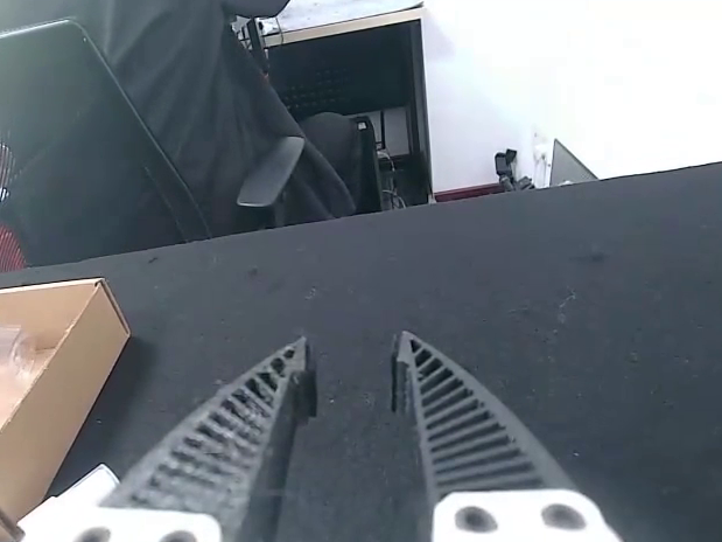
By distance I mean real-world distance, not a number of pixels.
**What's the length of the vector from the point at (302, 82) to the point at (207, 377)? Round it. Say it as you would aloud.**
one hundred twenty centimetres

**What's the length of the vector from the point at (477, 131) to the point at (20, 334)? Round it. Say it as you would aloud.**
one hundred twenty-four centimetres

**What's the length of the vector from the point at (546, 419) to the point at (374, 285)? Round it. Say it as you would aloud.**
fourteen centimetres

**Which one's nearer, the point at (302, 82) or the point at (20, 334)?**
the point at (20, 334)

